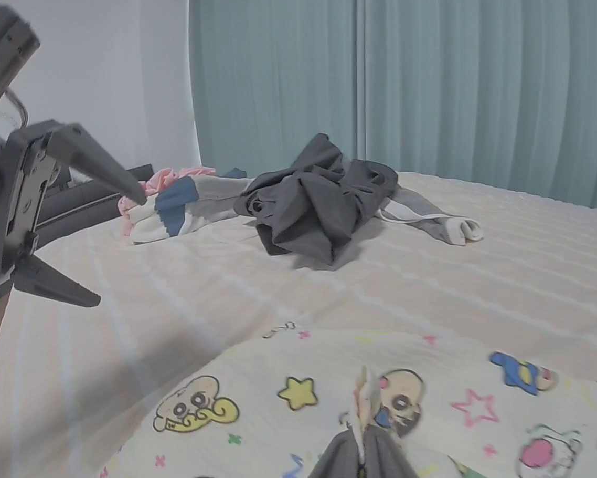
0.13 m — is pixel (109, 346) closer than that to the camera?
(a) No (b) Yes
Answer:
a
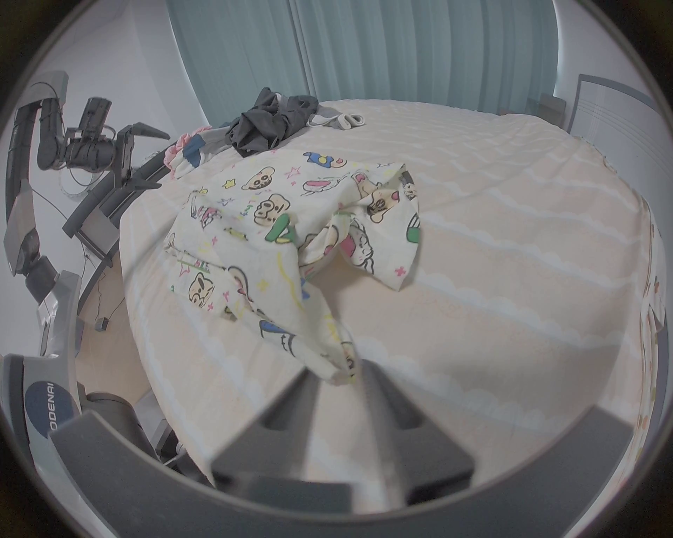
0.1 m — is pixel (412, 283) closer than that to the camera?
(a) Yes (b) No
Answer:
b
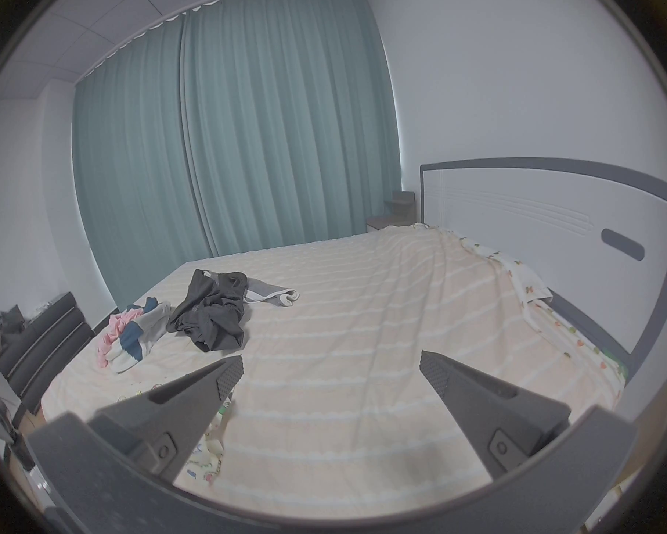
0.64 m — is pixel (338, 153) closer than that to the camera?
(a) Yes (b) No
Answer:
b
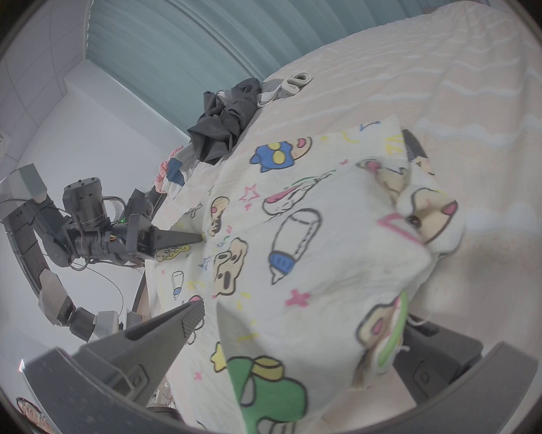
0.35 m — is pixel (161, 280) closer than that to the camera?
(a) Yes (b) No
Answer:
a
